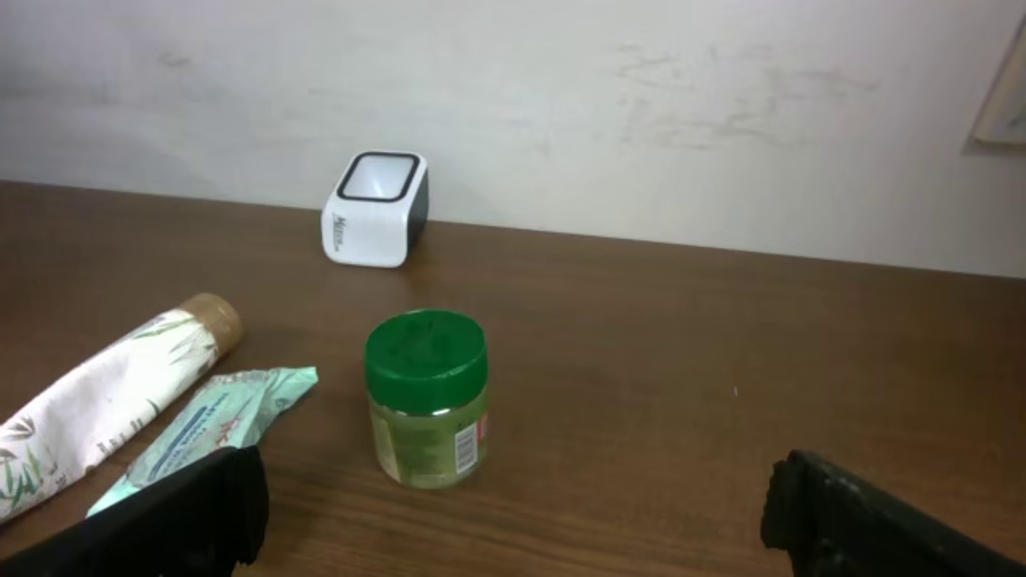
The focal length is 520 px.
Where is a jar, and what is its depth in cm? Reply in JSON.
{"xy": [425, 355], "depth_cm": 27.4}
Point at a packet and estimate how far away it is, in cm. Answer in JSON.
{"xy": [241, 401], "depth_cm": 30.3}
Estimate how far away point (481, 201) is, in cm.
63.4
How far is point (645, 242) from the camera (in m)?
0.612
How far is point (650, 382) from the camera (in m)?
0.389
